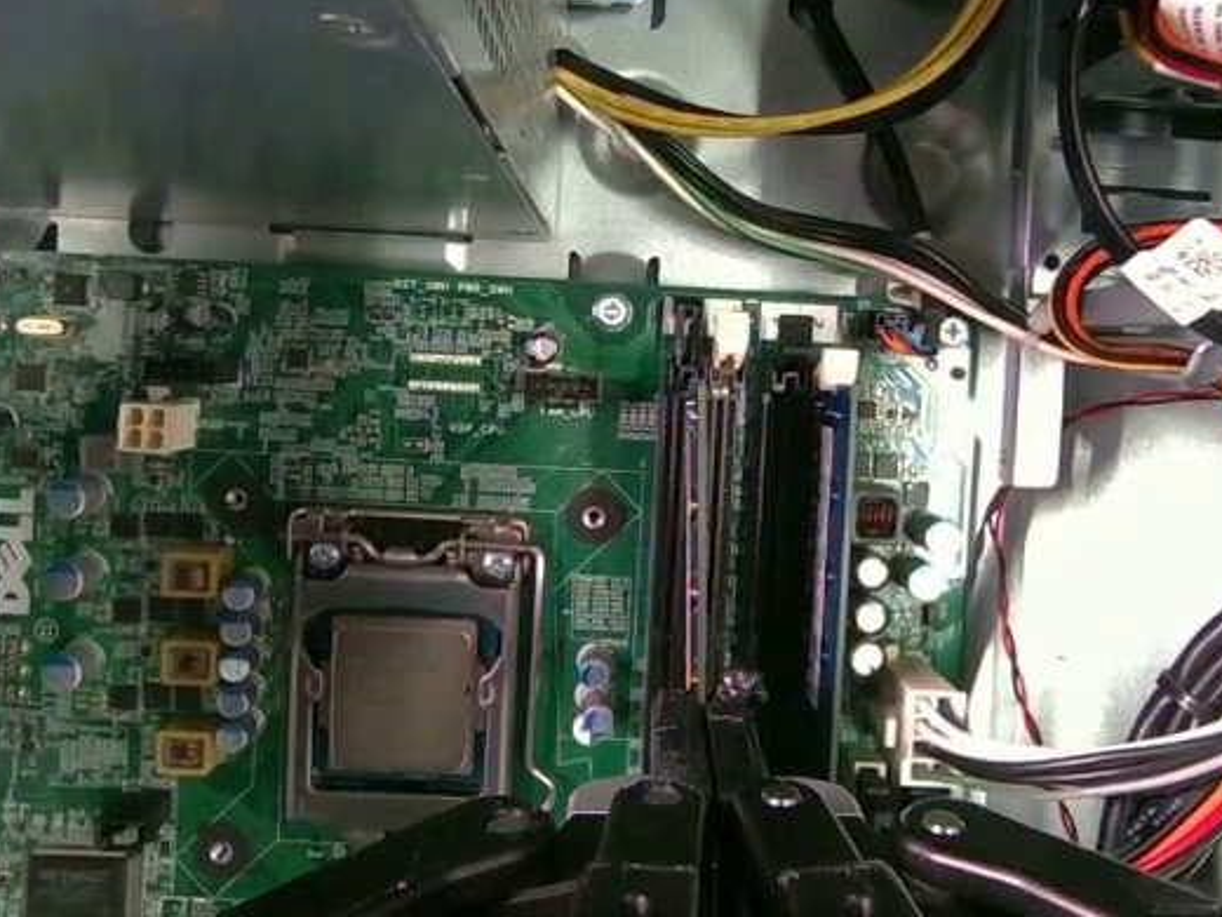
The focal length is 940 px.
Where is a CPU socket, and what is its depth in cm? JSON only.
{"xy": [405, 624], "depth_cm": 19.2}
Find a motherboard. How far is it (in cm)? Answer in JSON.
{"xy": [290, 563], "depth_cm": 19.4}
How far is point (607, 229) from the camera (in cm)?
20.7
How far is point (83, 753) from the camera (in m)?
0.195
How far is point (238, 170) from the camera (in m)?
0.135
